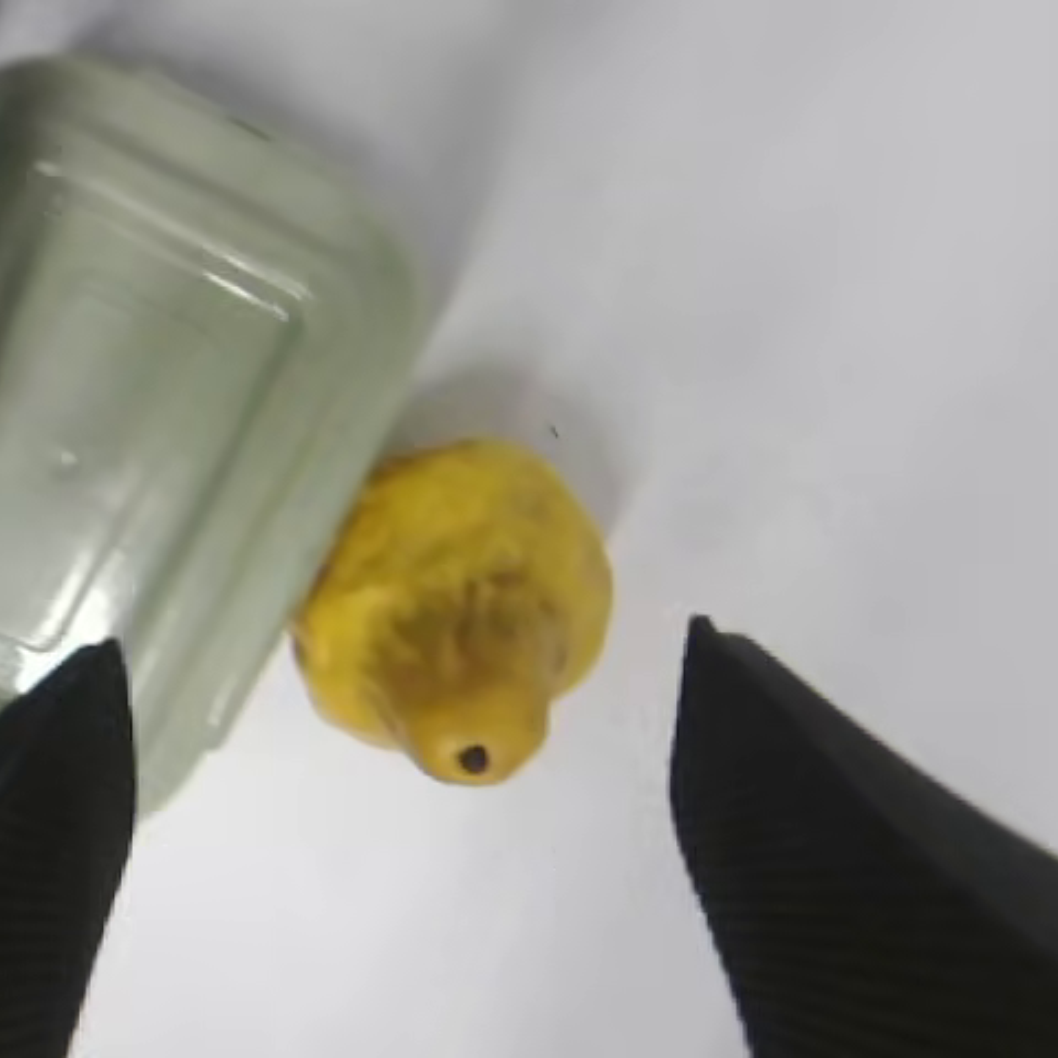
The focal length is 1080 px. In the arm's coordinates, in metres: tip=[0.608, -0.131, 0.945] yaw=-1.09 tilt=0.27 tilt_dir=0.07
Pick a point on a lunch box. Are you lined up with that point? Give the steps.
Lunch box: pixel (106, 486)
Going straight down, the gripper lands at: (346, 530)
Offset right in the image ≈ -0.045 m
Offset up in the image ≈ 0.011 m
Image right, in the arm's axes = (cos(yaw), sin(yaw)) = (cos(-1.09), sin(-1.09)) = (0.462, -0.887)
Image up, in the arm's axes = (-sin(yaw), cos(yaw)) = (0.887, 0.462)
Move = offset right * image right + offset up * image up = -0.045 * (0.462, -0.887) + 0.011 * (0.887, 0.462) = (-0.011, 0.045) m
New position = tip + move = (0.608, -0.131) + (-0.011, 0.045) = (0.597, -0.086) m
Distance to move = sqrt((-0.011)^2 + 0.045^2) = 0.046 m
Lined up (within 0.02 m)? 0.046 >= 0.02, so no
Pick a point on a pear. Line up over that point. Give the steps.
Pear: pixel (459, 602)
Going straight down, the gripper lands at: (346, 530)
Offset right in the image ≈ 0.022 m
Offset up in the image ≈ -0.012 m
Image right, in the arm's axes = (cos(yaw), sin(yaw)) = (cos(-1.09), sin(-1.09)) = (0.462, -0.887)
Image up, in the arm's axes = (-sin(yaw), cos(yaw)) = (0.887, 0.462)
Move = offset right * image right + offset up * image up = 0.022 * (0.462, -0.887) + (-0.012) * (0.887, 0.462) = (0.000, -0.025) m
New position = tip + move = (0.608, -0.131) + (0.000, -0.025) = (0.608, -0.156) m
Distance to move = sqrt(0.000^2 + (-0.025)^2) = 0.025 m
Lined up already (within 0.02 m)? 0.025 >= 0.02, so no
